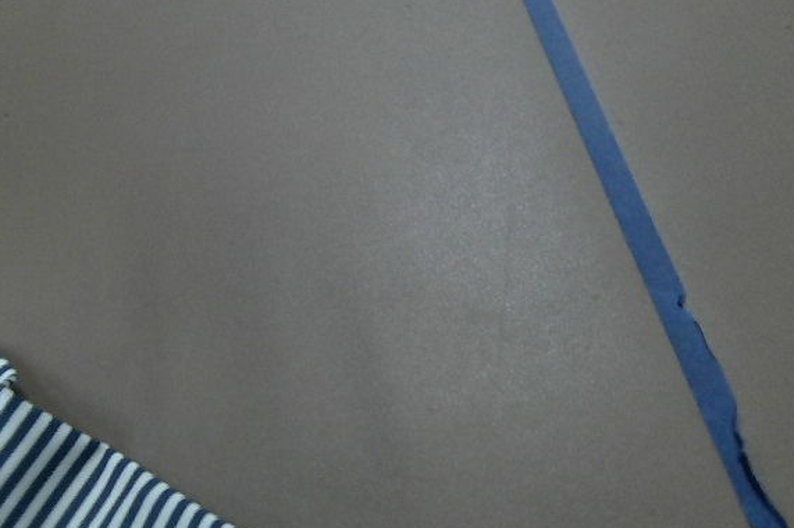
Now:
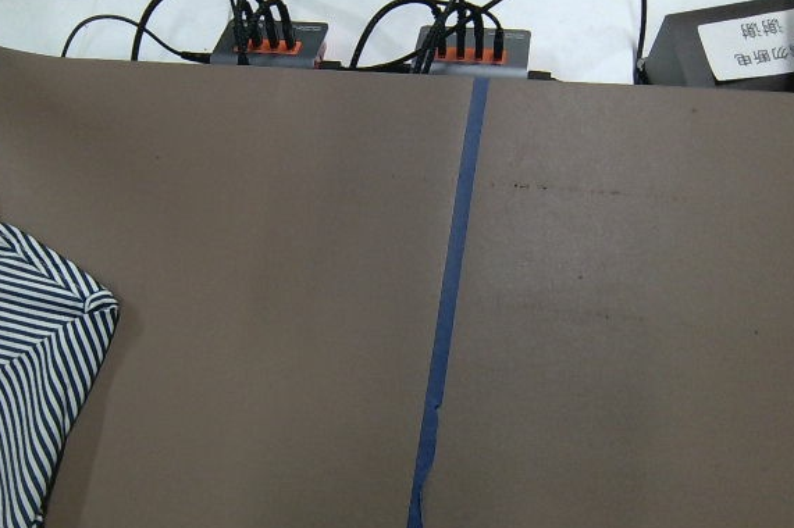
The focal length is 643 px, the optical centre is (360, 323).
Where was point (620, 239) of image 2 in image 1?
out of view
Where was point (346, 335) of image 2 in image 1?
[444, 256]
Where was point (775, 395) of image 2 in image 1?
out of view
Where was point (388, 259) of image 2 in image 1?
[457, 120]
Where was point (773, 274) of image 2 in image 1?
out of view
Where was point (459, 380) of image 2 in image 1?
[686, 251]
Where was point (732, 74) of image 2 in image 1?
out of view
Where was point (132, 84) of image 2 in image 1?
out of view
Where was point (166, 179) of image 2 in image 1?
[31, 144]
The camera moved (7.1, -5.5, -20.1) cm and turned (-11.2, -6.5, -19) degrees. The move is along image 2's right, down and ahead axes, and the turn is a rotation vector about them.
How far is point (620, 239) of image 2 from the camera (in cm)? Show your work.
In image 1: out of view, so can't triangulate
Depth by eye ≈ 39.1 cm
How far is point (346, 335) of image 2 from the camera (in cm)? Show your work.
In image 1: (444, 256)
Lens distortion: small
Corrected for the turn = (444, 256) rotated by (11.2, 6.5, 19) degrees = (563, 170)
Parallax in x = 563 − 346 = 217 px
Pixels from centre = 563 − 360 = 203 px
Depth = (focal length × move right − pixels from centre × move ahead) / parallax = (643 × 7.1 − 203 × (-20.1)) / 217 = (4565.3 − (-4080.3)) / 217 = 8645.6 / 217 = 39.8 cm
